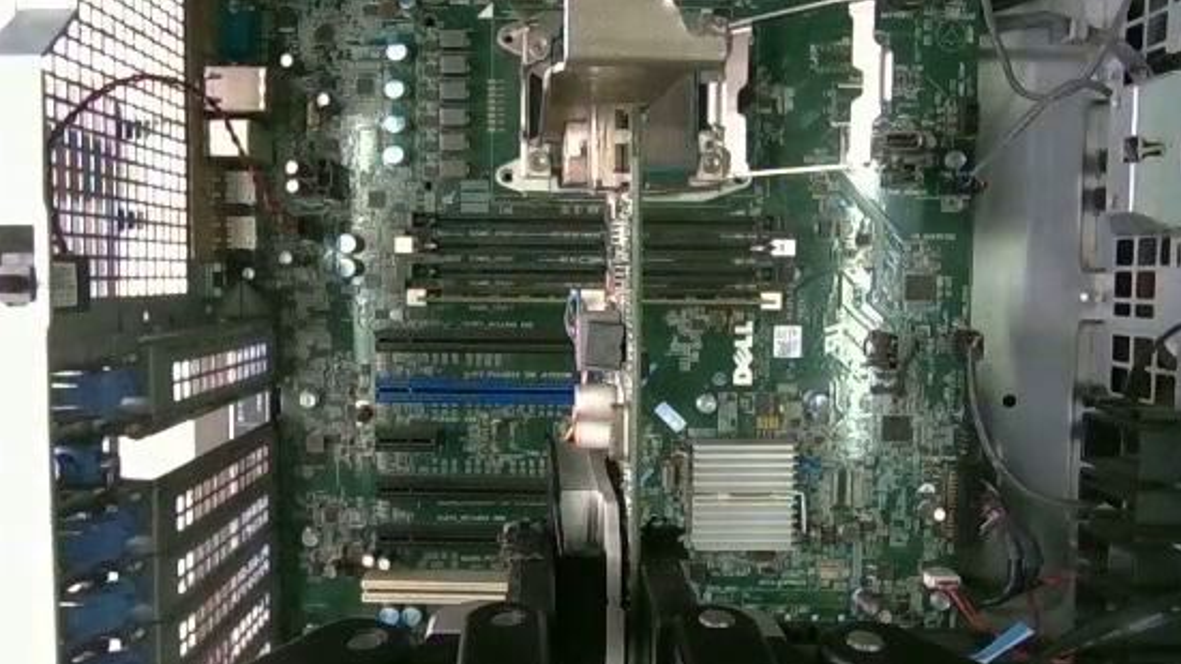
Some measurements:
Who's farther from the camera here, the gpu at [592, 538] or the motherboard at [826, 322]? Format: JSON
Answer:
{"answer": "motherboard"}
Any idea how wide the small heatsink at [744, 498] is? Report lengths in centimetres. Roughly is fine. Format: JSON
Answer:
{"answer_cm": 4}
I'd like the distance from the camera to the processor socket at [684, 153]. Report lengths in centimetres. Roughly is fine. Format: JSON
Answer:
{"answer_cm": 34}
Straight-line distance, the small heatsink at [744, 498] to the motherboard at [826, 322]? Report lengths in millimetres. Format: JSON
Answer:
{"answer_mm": 79}
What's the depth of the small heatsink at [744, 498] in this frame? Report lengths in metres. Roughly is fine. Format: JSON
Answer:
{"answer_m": 0.34}
